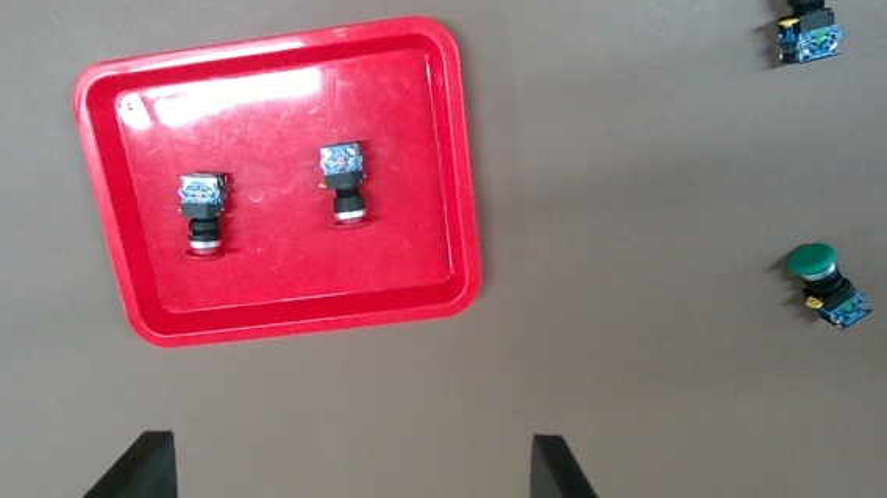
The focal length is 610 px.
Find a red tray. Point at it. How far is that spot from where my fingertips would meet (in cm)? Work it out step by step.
Where the fingertips would meet: pixel (354, 471), depth: about 16.4 cm
Red tray: pixel (250, 110), depth: about 54.1 cm
Forward = object depth - fingertip depth = 54.1 - 16.4 = 37.7 cm
Right of the fingertips: about -11.6 cm
Down from the fingertips: about -18.1 cm
Straight-line distance = sqrt(forward^2 + right^2 + down^2) = sqrt(37.7^2 + (-11.6)^2 + (-18.1)^2) = 43.4 cm
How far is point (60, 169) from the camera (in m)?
0.558
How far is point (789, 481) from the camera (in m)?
0.630
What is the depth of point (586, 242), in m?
0.569
